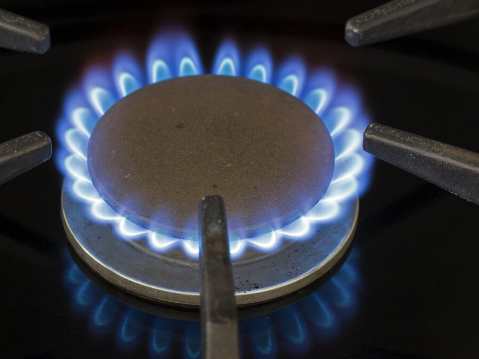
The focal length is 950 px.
how far apart the brown burner cap located at (210, 155) and the burner ring located at (184, 269)
In centimeters, please. Format: JSON
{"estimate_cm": 3.9}
If you measured straight from the spot at (106, 189) to the gas burner located at (204, 159) with a ruler, what would you get in centimeters? Format: JSON
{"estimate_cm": 3.1}
Need depth of the spot at (166, 44) from the camera. In centimeters, please. Format: JSON
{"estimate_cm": 35.7}
The brown burner cap located at (210, 155) is how far from the camera in centimeters? Format: JSON
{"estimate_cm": 29.6}
How far does the spot at (106, 189) lie from the point of view of this shot in centimeters? Format: JSON
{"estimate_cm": 28.8}
